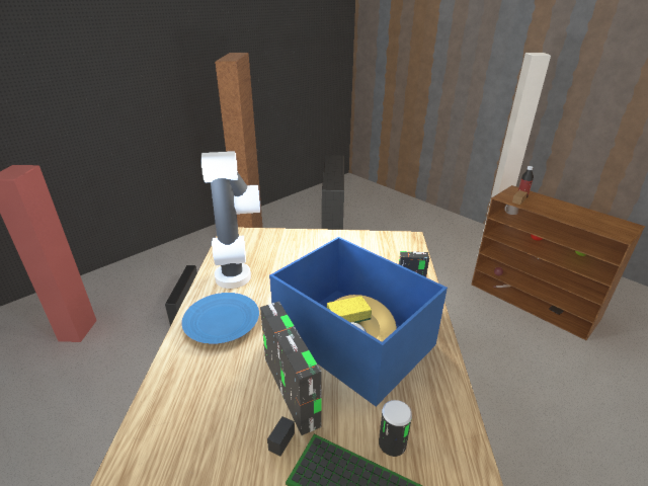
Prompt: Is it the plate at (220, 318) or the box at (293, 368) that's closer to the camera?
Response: The box.

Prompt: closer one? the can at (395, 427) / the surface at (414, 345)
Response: The can at (395, 427).

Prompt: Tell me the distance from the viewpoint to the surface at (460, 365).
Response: 3.9 feet.

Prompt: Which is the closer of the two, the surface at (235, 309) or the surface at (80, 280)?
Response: The surface at (235, 309).

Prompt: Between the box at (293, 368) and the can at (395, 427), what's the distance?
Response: 0.8 feet.

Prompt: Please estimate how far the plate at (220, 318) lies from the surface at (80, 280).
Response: 4.9 feet.

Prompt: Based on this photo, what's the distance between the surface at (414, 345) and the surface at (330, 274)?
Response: 1.3 feet.

